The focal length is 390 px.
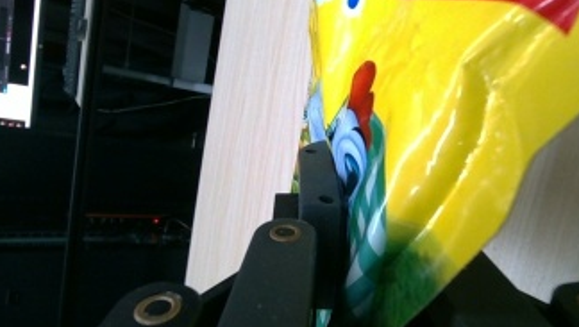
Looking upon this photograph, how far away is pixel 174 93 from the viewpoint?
1.892 metres

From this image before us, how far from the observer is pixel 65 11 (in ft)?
5.397

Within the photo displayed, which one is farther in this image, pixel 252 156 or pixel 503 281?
pixel 252 156

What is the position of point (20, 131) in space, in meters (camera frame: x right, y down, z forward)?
(-1.098, -0.130, 1.650)

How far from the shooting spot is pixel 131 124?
1858 mm

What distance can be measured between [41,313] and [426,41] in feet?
6.453

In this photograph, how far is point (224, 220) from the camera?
1.616ft

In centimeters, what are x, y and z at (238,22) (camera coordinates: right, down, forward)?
(-6.5, -18.1, 50.8)

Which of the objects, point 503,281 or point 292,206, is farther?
point 292,206

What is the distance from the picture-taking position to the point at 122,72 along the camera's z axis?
1575mm

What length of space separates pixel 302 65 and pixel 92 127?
3.370ft

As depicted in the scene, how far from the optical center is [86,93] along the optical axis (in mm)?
1188

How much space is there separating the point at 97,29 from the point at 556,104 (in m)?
1.329

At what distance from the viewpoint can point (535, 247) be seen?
17.5 cm

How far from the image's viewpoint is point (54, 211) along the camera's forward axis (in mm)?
1809

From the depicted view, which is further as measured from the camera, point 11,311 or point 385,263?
point 11,311

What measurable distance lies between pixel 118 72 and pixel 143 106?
28.0 cm

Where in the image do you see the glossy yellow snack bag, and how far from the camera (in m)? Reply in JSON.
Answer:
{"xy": [460, 113], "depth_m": 0.053}
